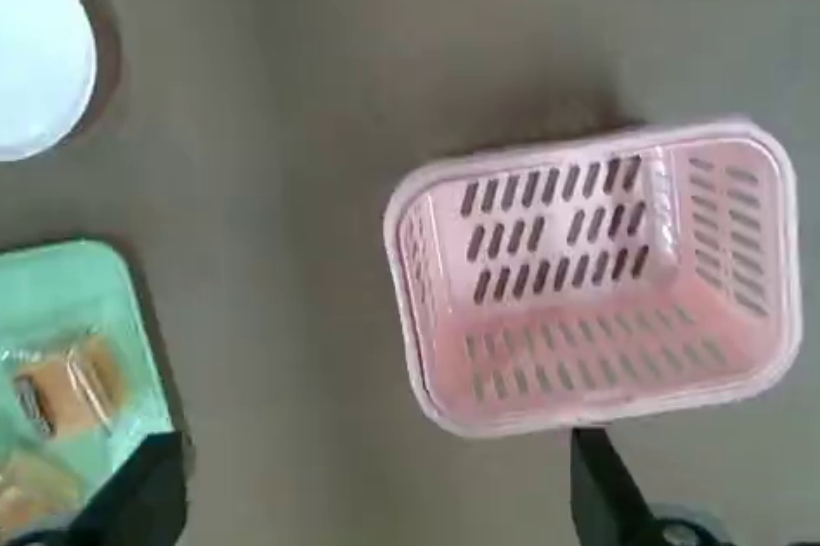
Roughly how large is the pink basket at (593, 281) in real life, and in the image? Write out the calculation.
True size ≈ 27.3 cm
Edge pixels: (399, 309), (796, 249)
Size in pixels = √((796 − 399)² + (309 − 249)²) = 402 px
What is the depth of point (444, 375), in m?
0.515
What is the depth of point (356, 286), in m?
0.617
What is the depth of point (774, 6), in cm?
56.0
